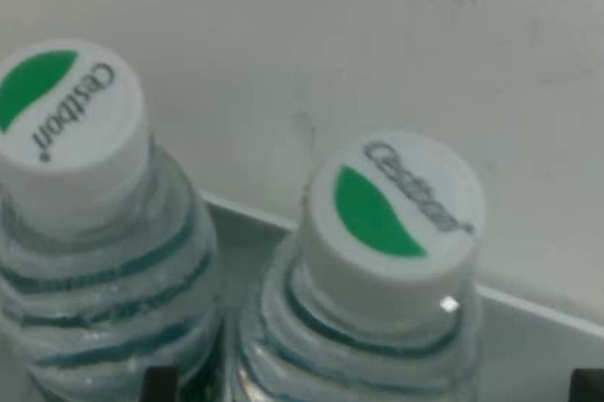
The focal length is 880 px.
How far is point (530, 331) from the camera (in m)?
0.27
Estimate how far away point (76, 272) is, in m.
0.19
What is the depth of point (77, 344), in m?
0.21
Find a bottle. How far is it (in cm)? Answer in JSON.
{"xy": [357, 349], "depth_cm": 17.5}
